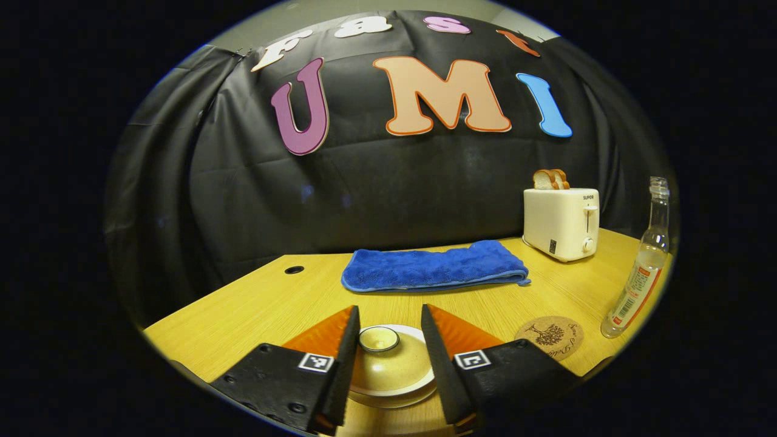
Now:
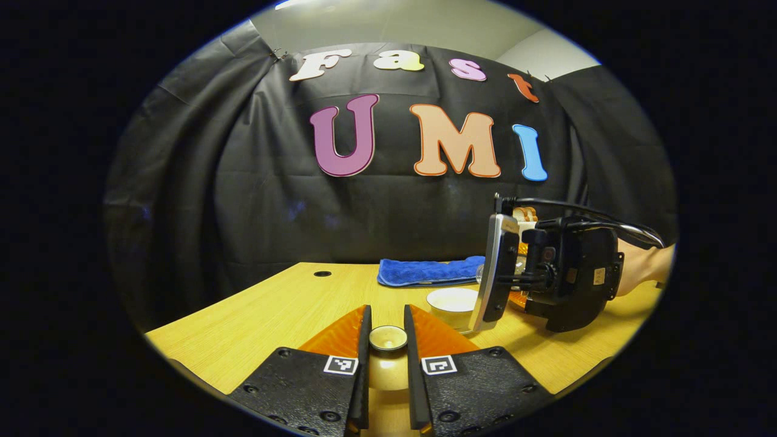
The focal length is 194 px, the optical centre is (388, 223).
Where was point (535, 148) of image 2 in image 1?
[551, 100]
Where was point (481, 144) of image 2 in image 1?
[478, 93]
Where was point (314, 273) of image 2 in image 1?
[285, 270]
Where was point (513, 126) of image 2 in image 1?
[517, 75]
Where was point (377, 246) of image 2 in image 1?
[360, 230]
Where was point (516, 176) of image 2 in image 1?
[532, 130]
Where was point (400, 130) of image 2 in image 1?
[366, 90]
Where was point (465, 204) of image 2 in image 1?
[467, 168]
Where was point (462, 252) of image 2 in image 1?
[474, 230]
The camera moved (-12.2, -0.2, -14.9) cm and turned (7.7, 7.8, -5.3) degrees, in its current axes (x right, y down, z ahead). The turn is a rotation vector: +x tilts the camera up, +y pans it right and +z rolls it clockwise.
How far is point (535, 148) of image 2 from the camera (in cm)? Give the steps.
Same point in image 1: (551, 100)
Lens distortion: too large to triangulate
Depth ≈ 61.5 cm
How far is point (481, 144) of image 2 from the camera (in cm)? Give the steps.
Same point in image 1: (478, 93)
Lens distortion: too large to triangulate
Depth ≈ 61.2 cm
